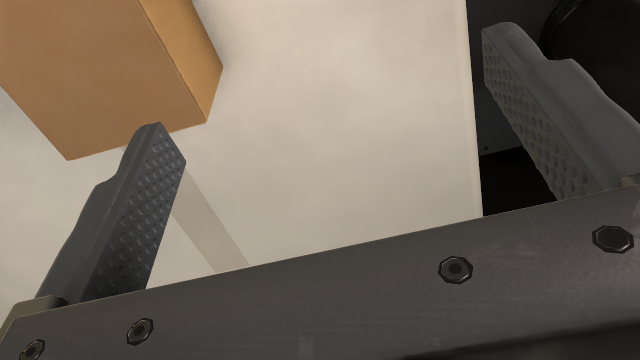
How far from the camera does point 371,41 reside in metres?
0.397

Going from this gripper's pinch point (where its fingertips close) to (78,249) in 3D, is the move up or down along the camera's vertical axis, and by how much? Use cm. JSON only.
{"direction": "down", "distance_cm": 4.5}

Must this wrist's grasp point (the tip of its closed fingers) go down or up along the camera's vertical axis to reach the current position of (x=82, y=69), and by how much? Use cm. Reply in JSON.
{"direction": "up", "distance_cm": 5.1}

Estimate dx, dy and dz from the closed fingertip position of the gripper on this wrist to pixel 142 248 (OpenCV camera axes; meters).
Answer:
(-0.051, 0.047, -0.025)

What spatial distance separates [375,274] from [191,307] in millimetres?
31

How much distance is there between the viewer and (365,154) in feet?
1.583

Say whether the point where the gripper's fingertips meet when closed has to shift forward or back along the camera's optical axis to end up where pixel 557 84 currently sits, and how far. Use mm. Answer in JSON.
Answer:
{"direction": "back", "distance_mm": 48}

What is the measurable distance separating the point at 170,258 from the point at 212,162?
185 millimetres

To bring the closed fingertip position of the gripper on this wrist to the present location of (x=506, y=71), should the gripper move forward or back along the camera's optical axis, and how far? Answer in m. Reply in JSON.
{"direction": "back", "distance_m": 0.034}

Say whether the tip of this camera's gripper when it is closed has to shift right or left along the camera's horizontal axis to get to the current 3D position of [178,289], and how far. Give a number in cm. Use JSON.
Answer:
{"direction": "left", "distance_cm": 2.4}

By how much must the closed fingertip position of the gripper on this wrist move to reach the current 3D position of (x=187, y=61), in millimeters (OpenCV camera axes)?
(-99, -62, 177)

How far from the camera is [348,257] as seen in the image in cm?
6.9

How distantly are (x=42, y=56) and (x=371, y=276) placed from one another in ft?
1.065

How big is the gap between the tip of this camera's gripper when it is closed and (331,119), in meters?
0.302

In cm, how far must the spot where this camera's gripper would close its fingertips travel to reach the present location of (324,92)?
28.4

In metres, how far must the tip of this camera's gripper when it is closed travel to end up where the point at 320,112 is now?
0.296

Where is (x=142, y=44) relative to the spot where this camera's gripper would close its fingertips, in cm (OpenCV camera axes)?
(-12.0, -6.5, 14.6)

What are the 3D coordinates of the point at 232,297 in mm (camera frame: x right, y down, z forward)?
(-14, 19, 70)

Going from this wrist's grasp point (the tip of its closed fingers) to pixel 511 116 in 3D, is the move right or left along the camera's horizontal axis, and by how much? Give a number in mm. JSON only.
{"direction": "right", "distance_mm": 55}

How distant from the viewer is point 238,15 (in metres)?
0.379
